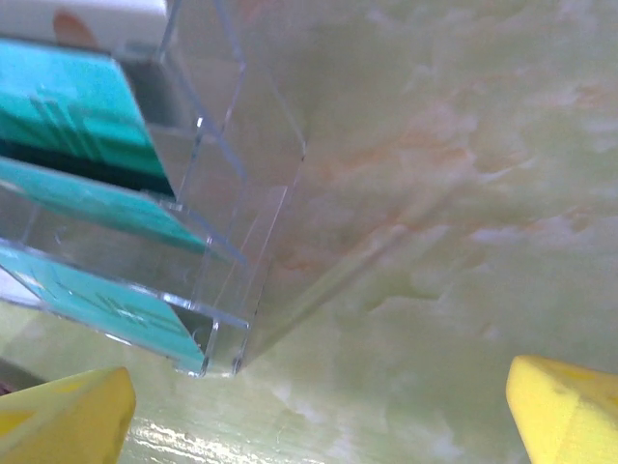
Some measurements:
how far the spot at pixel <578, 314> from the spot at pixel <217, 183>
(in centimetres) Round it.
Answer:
About 13 centimetres apart.
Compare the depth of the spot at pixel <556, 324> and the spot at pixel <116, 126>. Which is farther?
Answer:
The spot at pixel <556, 324> is deeper.
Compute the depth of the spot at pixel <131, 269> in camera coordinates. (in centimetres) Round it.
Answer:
17 centimetres.
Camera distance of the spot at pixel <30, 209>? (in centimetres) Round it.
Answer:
Roughly 19 centimetres.
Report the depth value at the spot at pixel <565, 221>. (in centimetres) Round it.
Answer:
About 14 centimetres.
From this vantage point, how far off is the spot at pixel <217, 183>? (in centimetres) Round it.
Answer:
Estimated at 11 centimetres.
